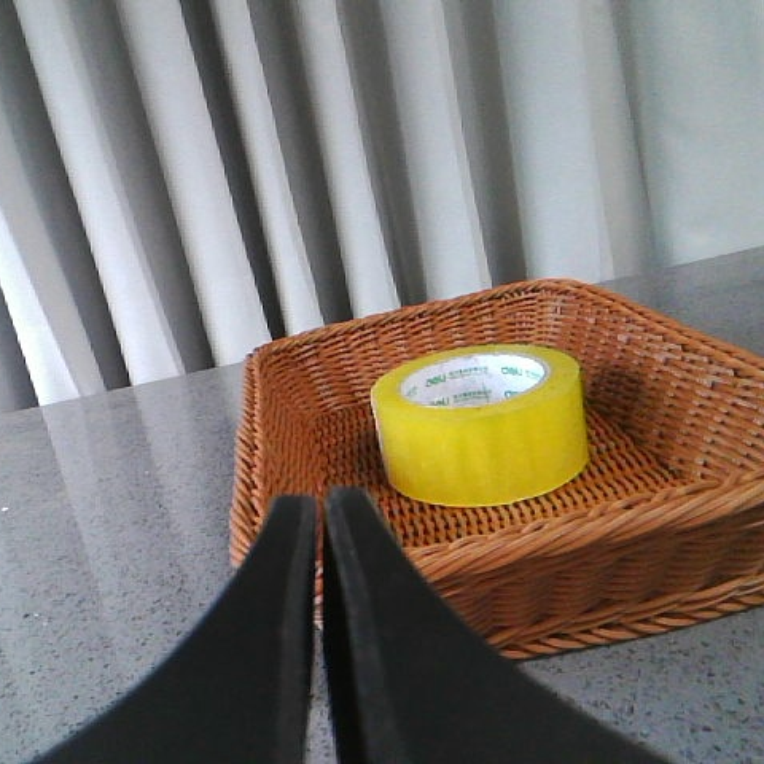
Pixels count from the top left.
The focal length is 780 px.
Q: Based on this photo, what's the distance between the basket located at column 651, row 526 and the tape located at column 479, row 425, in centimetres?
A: 12.8
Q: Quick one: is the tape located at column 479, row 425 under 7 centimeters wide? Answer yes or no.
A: no
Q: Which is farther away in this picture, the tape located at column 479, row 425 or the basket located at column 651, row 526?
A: tape
